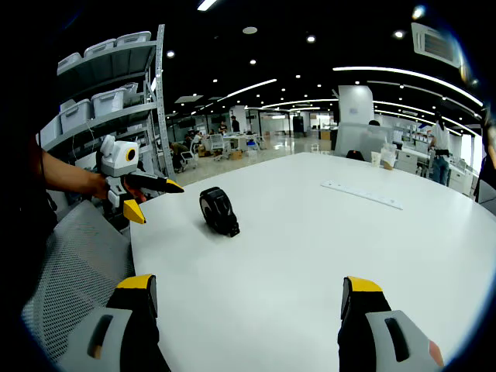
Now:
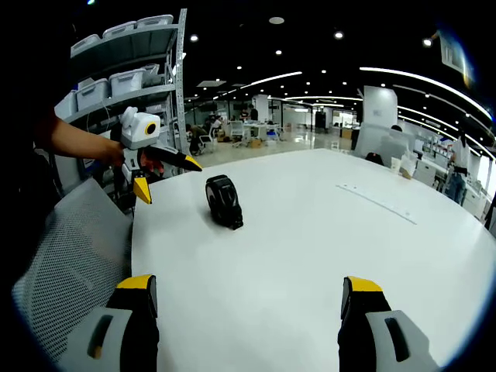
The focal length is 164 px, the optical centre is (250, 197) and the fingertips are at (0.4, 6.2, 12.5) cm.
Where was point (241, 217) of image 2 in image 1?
[237, 225]
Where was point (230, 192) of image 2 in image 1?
[225, 202]
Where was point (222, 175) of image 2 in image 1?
[214, 187]
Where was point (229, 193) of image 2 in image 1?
[224, 203]
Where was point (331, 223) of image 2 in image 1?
[322, 220]
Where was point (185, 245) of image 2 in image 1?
[187, 256]
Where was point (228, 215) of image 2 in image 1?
[224, 224]
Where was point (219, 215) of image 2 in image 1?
[216, 225]
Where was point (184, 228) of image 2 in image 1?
[182, 240]
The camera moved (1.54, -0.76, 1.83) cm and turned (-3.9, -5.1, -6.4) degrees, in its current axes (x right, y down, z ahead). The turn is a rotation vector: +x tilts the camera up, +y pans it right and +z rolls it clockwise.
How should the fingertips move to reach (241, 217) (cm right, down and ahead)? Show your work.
Match in image 1: (237, 225)
Lens distortion: small
Without the rotation = (237, 225) rotated by (3.9, 5.1, 6.4) degrees = (249, 213)
Shift in x = 249 - 241 = 8 px, too small to triangulate
Depth: about 31.6 cm
Right of the camera = (x - centre x) * depth / focal length = (241 - 250) * 31.6 / 164 = -1.7 cm
Down from the camera = (y - centre y) * depth / focal length = (217 - 197) * 31.6 / 164 = 3.9 cm
From the fingertips = (right, down, depth) - fingertips = (-1.7, 3.9, 31.6) - (0.4, 6.2, 12.5) = (-2.1, -2.3, 19.1) cm
Between the fingers? no
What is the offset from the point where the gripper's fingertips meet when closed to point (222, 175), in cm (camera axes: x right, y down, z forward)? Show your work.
Match in image 1: (214, 187)
Lens distortion: small
Without the rotation = (214, 187) rotated by (3.9, 5.1, 6.4) degrees = (231, 173)
Shift in x = 231 - 222 = 9 px, too small to triangulate
Depth: about 32.8 cm
Right of the camera: about -5.8 cm
Down from the camera: about -4.5 cm
From the fingertips = (right, down, depth) - fingertips = (-5.8, -4.5, 32.8) - (0.4, 6.2, 12.5) = (-6.2, -10.7, 20.3) cm
Between the fingers? no
